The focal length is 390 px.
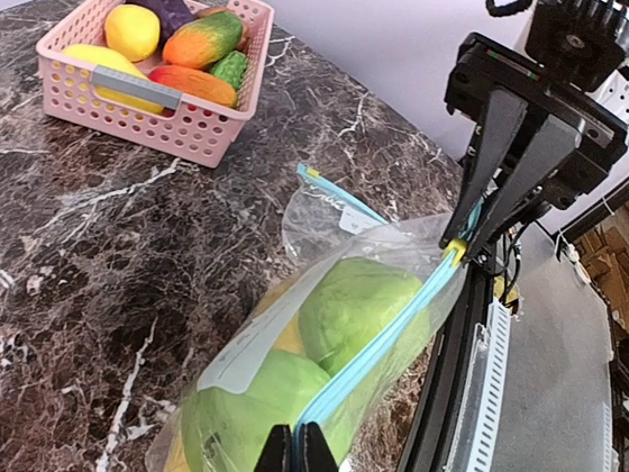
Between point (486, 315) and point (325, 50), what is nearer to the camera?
point (486, 315)

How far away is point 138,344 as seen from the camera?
0.25 m

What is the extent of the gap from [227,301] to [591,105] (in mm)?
287

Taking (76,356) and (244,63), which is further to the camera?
(244,63)

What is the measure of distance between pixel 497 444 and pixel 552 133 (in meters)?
0.37

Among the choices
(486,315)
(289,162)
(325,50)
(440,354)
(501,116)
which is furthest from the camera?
(325,50)

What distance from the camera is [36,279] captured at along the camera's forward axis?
0.23 meters

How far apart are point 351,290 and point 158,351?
0.517 feet

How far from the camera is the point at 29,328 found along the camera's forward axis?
0.694ft

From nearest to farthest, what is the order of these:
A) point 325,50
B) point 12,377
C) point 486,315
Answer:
1. point 12,377
2. point 486,315
3. point 325,50

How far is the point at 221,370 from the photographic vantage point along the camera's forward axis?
5.97 inches

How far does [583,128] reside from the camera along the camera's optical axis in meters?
0.15

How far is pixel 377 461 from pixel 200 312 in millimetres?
197

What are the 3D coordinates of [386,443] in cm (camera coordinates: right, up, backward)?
(6.7, -18.3, -30.5)

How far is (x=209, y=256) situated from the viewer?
32.2cm

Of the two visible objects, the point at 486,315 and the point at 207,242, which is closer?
the point at 207,242

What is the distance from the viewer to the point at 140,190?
32.1 cm

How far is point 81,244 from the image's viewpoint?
0.27m

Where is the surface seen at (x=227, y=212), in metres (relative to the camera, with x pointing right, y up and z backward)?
(-0.082, 0.022, -0.357)

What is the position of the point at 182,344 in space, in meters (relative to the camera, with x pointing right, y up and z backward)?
(-0.098, -0.081, -0.268)

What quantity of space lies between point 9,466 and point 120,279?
165 mm

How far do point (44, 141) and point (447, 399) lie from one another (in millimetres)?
477

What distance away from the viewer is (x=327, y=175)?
462mm
